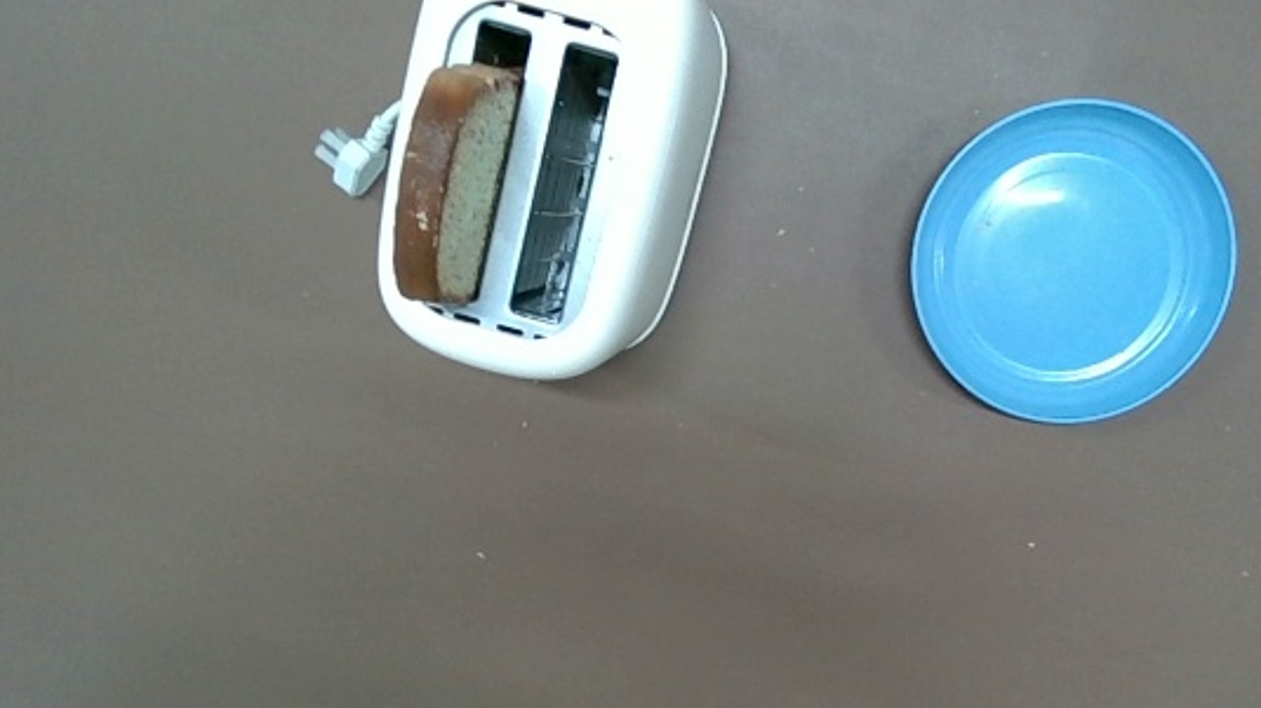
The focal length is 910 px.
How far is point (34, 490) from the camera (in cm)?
64.5
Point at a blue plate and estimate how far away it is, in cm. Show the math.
Pixel: (1076, 234)
Edges: (928, 334), (1222, 187)
Size in pixels = √((1222 - 928)² + (334 - 187)²) = 329 px
Physical size ≈ 19.7 cm
Distance = focal length × physical size / size in pixels = 910 × 19.7 / 329 = 54.5 cm
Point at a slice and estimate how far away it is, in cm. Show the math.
Pixel: (469, 104)
Edges: (425, 299), (475, 64)
Size in pixels = √((475 - 425)² + (299 - 64)²) = 240 px
Physical size ≈ 10.0 cm
Distance = focal length × physical size / size in pixels = 910 × 10.0 / 240 = 37.9 cm
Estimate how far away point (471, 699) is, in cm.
66.3
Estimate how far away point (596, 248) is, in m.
0.429
